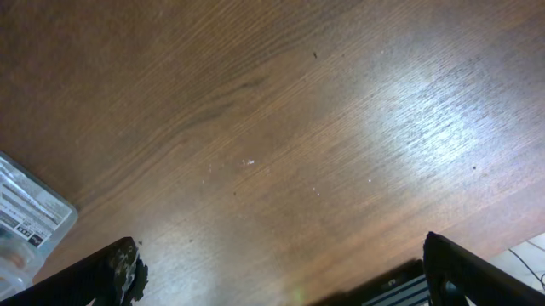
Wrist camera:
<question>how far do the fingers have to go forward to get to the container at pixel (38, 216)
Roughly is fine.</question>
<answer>6 inches</answer>
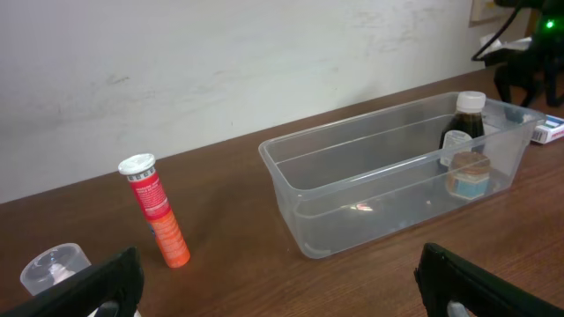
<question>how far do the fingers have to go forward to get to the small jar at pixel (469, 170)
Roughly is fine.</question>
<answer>9 inches</answer>
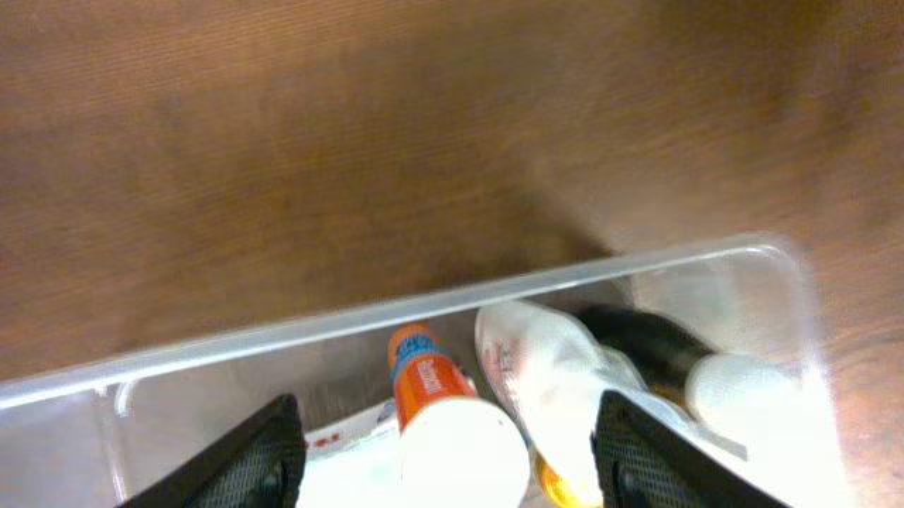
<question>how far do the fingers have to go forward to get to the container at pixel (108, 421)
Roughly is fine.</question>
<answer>4 inches</answer>
